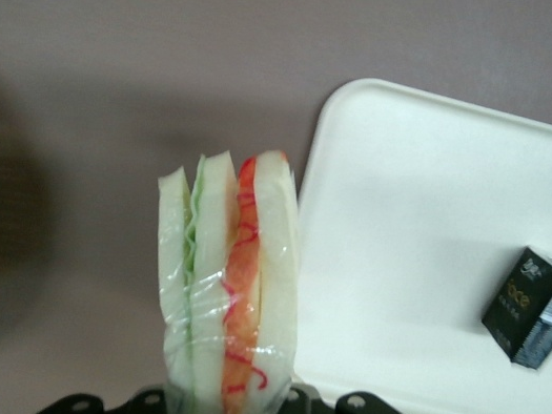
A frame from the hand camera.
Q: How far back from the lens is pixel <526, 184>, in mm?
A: 297 mm
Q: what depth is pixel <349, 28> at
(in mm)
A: 278 mm
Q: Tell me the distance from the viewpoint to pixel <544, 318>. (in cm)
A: 26 cm
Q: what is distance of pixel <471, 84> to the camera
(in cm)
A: 28 cm
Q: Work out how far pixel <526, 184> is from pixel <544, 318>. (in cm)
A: 10 cm
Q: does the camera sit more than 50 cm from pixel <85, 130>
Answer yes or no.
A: no
